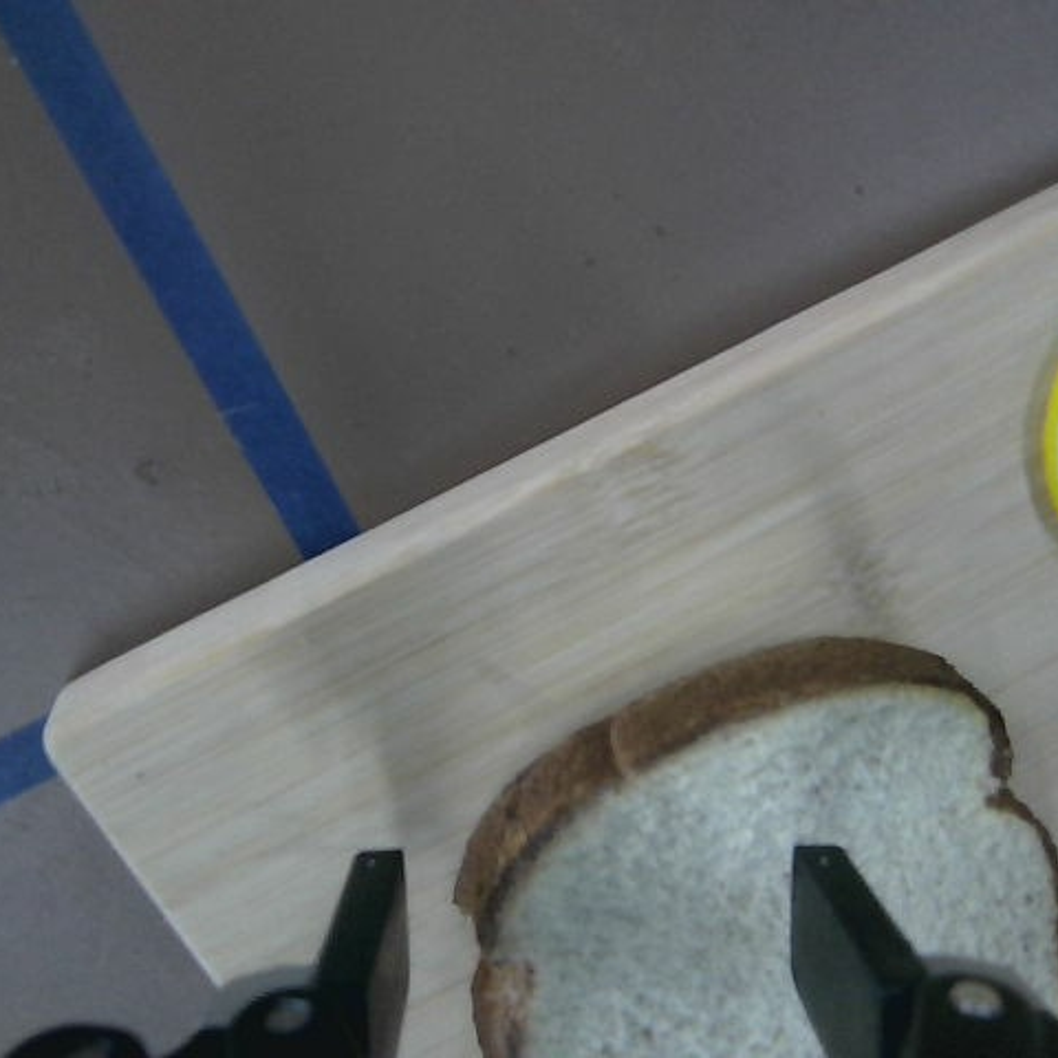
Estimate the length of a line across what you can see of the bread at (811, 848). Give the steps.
True size ≈ 9.6 cm
Opposite edges: (463, 908), (1028, 812)
Size in pixels = sqrt((1028 - 463)^2 + (908 - 812)^2) = 573 px
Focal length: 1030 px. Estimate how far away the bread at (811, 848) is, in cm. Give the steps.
Distance = focal length * true size / size in pixels = 1030 * 9.6 / 573 = 17.3 cm
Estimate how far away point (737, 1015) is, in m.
0.176
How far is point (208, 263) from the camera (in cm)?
14.5
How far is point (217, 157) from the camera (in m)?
0.141
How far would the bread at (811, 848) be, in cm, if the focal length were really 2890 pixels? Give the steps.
Distance = focal length * true size / size in pixels = 2890 * 9.6 / 573 = 48.4 cm
